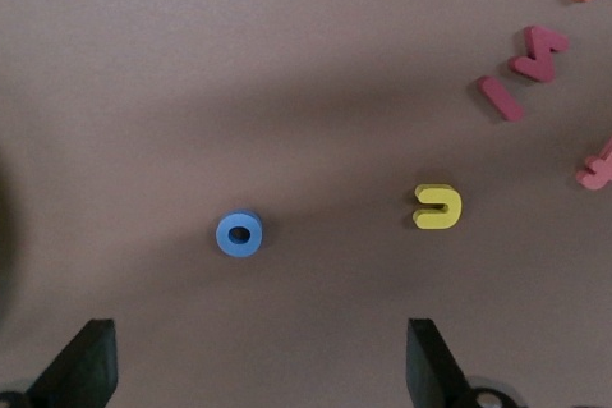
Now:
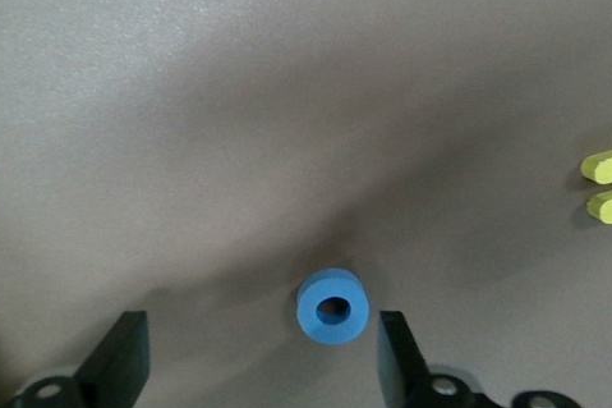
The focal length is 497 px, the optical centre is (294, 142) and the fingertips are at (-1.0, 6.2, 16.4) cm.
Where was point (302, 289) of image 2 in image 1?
[223, 217]
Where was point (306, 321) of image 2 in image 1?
[220, 237]
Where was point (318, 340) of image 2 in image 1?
[225, 251]
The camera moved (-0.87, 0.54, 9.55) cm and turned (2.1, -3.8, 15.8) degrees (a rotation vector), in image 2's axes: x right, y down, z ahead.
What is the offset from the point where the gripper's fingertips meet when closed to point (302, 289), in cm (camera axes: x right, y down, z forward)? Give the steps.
In image 1: (223, 217)
Lens distortion: small
Without the rotation = (223, 217) rotated by (-2.1, 3.8, -15.8) degrees = (281, 247)
Disparity in y = 247 - 289 = -42 px
Pixels from centre = 247 - 142 = 105 px
Depth = (focal length * move down - pixels from centre * move ahead) / disparity = (497 * 0.54 - 105 * 9.55) / (-42) = (268.38 - 1002.75) / (-42) = -734.37 / (-42) = 17.5 cm
Right of the camera = (x - centre x) * depth / focal length = (302 - 294) * 17.5 / 497 = 0.3 cm
Down from the camera = (y - centre y) * depth / focal length = (289 - 142) * 17.5 / 497 = 5.2 cm
From the fingertips = (right, down, depth) - fingertips = (0.3, 5.2, 17.5) - (-1.0, 6.2, 16.4) = (1.3, -1.0, 1.1) cm
Between the fingers? maybe
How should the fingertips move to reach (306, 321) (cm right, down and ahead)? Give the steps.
In image 1: (220, 237)
Lens distortion: small
Without the rotation = (220, 237) rotated by (-2.1, 3.8, -15.8) degrees = (284, 267)
Disparity in y = 267 - 321 = -54 px
Pixels from centre = 267 - 142 = 125 px
Depth = (focal length * move down - pixels from centre * move ahead) / disparity = (497 * 0.54 - 125 * 9.55) / (-54) = (268.38 - 1193.75) / (-54) = -925.37 / (-54) = 17.1 cm
Right of the camera = (x - centre x) * depth / focal length = (306 - 294) * 17.1 / 497 = 0.4 cm
Down from the camera = (y - centre y) * depth / focal length = (321 - 142) * 17.1 / 497 = 6.2 cm
From the fingertips = (right, down, depth) - fingertips = (0.4, 6.2, 17.1) - (-1.0, 6.2, 16.4) = (1.4, 0.0, 0.7) cm
Between the fingers? maybe
